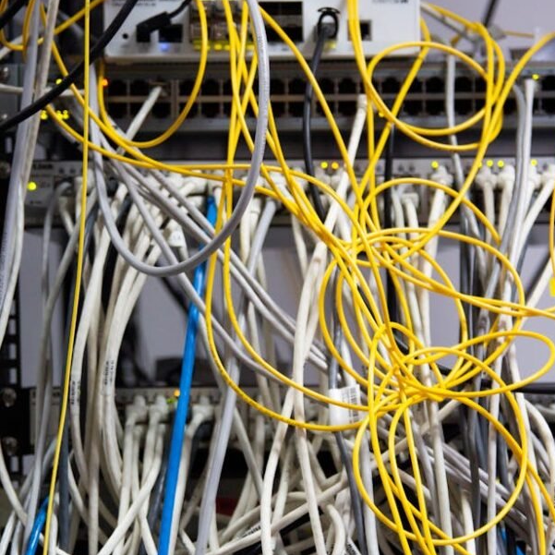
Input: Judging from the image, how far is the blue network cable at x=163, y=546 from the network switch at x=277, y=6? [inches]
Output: Approximately 16.6 in.
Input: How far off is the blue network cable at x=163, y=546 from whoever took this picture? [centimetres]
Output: Approximately 71.9 cm.
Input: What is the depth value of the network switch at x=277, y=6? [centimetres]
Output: Approximately 82.6 cm.
